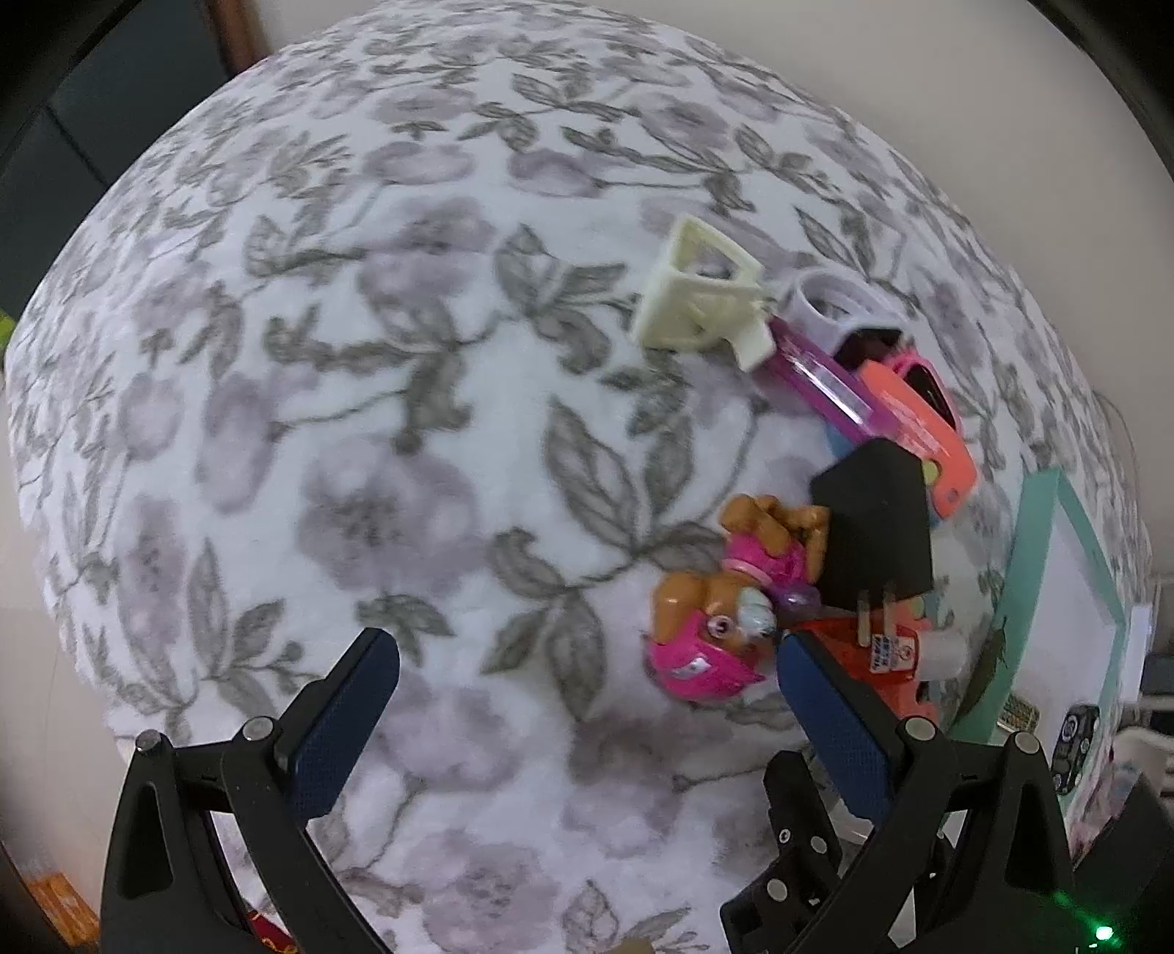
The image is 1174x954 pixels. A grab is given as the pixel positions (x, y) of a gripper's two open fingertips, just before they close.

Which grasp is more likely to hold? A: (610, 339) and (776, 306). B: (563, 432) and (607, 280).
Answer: A

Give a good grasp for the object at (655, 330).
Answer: [[694, 362], [715, 264]]

